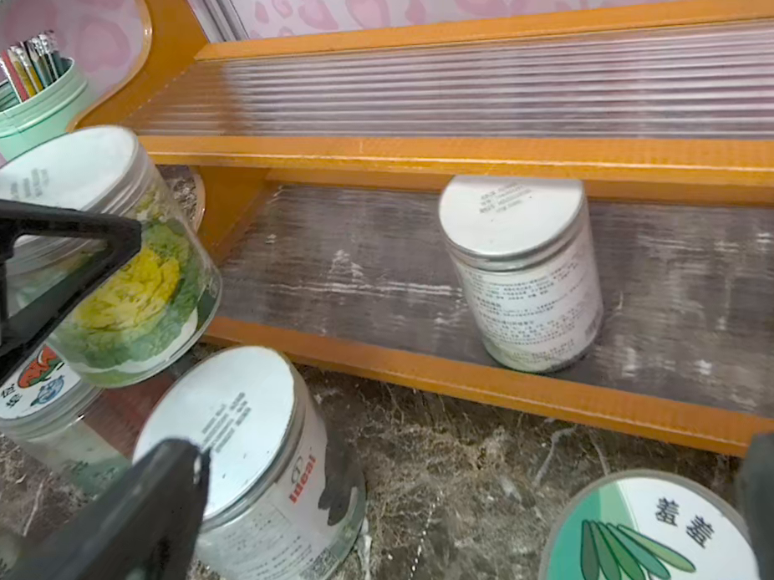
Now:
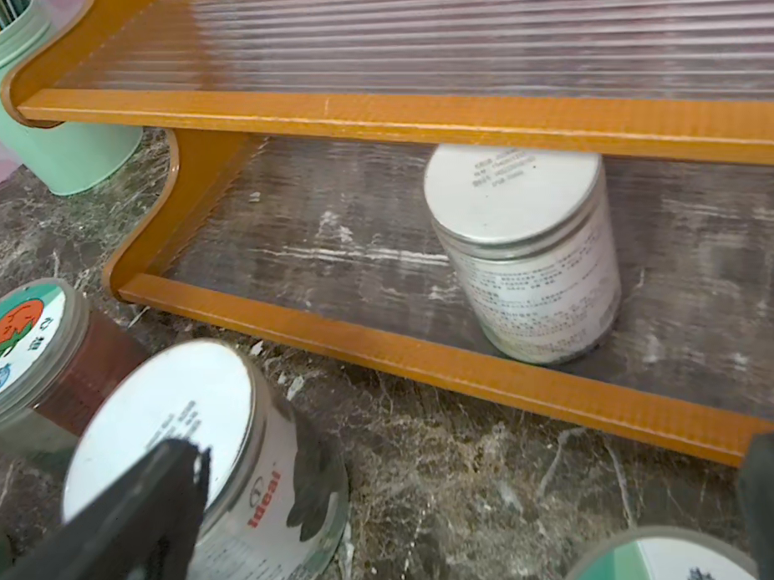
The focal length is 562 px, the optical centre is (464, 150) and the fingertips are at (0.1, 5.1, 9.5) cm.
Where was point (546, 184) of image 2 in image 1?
[540, 209]
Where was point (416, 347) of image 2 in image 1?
[425, 362]
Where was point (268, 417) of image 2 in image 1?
[307, 408]
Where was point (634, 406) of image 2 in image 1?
[616, 403]
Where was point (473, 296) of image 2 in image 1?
[478, 309]
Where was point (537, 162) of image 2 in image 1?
[532, 193]
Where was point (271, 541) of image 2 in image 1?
[305, 518]
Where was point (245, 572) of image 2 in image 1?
[282, 546]
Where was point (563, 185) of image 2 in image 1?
[554, 209]
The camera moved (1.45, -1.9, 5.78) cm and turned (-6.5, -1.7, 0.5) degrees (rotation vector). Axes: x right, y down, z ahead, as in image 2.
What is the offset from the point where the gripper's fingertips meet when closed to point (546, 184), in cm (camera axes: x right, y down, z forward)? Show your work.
Match in image 1: (540, 209)
Lens distortion: small
Corrected for the turn = (540, 209) rotated by (6.5, 1.7, -0.5) degrees = (557, 144)
Disparity in y = 144 - 184 = -40 px
Pixels from centre = 144 - 150 = -6 px
Depth = (focal length * move down - pixels from centre * move ahead) / disparity = (562 * (-1.9) - (-6) * 5.78) / (-40) = (-1067.8 - (-34.68)) / (-40) = -1033.12 / (-40) = 25.8 cm
Right of the camera ~ 3.8 cm
Down from the camera ~ 1.4 cm
From the fingertips = (right, down, depth) - fingertips = (3.8, 1.4, 25.8) - (0.1, 5.1, 9.5) = (3.7, -3.7, 16.3) cm
Is that point where the fingertips would close? no
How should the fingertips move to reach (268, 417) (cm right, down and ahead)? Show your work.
Match in image 1: (307, 408)
Lens distortion: small
Corrected for the turn = (307, 408) rotated by (6.5, 1.7, -0.5) degrees = (333, 334)
Disparity in y = 334 - 417 = -83 px
Pixels from centre = 334 - 150 = 184 px
Depth = (focal length * move down - pixels from centre * move ahead) / disparity = (562 * (-1.9) - 184 * 5.78) / (-83) = (-1067.8 - 1063.52) / (-83) = -2131.32 / (-83) = 25.7 cm
Right of the camera ~ -9.0 cm
Down from the camera ~ 11.4 cm
From the fingertips = (right, down, depth) - fingertips = (-9.0, 11.4, 25.7) - (0.1, 5.1, 9.5) = (-9.1, 6.3, 16.2) cm
Is that point where the fingertips would close? no
